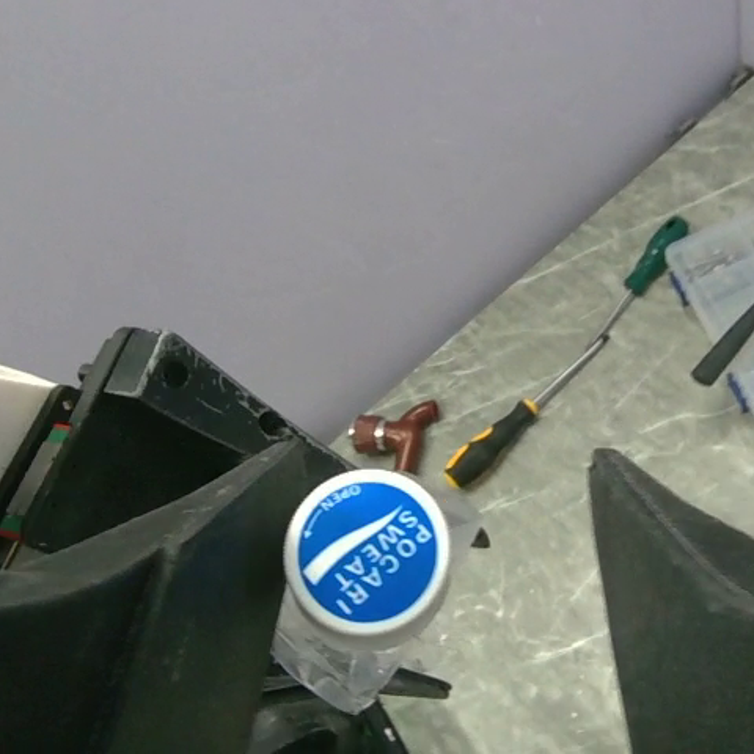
1. To make 'the blue-topped cap at pixel x=368, y=533 is ___ the camera than the brown fitting' false, which would you put in the blank, farther from or closer to?
Farther from
2. A shout from the camera bounces off each object. Which of the blue-topped cap at pixel x=368, y=533 or the brown fitting sends its echo back quicker?
The blue-topped cap
